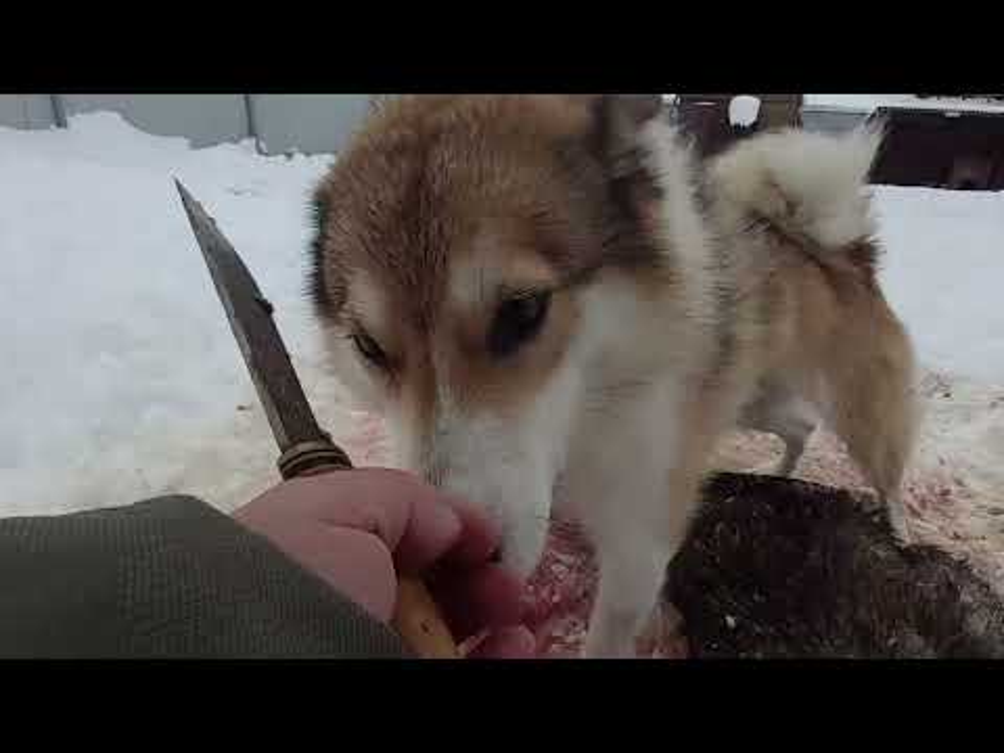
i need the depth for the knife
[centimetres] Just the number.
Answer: 38.4
